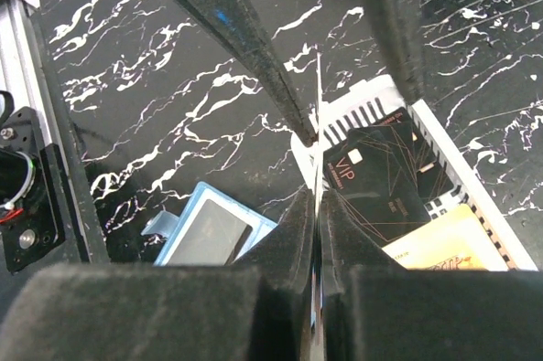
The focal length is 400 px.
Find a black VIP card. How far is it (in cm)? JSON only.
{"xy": [366, 175], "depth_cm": 32.0}
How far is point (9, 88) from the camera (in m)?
0.53
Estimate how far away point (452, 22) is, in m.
0.36
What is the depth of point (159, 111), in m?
0.43
